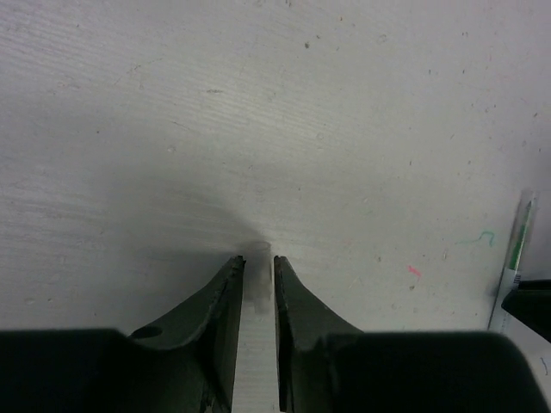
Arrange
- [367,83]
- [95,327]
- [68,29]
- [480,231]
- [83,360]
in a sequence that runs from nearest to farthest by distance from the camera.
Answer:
[83,360], [68,29], [95,327], [367,83], [480,231]

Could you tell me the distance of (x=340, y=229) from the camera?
0.555ft

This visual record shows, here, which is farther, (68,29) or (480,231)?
(480,231)

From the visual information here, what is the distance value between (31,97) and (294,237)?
0.114m

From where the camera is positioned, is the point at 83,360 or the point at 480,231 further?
the point at 480,231

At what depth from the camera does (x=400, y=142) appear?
173 millimetres

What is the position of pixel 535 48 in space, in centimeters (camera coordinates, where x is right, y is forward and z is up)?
(15.0, 19.6, 9.5)

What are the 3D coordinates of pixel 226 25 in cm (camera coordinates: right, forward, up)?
(-2.1, 13.1, 7.2)

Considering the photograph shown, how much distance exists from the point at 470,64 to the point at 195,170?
0.158 meters

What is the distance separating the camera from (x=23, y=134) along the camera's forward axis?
113 millimetres

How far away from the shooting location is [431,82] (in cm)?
17.3

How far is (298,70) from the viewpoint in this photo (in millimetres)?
145

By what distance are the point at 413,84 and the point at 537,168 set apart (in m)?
0.119

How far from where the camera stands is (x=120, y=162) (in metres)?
0.126

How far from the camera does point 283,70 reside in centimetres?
14.2

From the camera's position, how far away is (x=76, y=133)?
119mm

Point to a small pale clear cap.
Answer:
(259, 255)
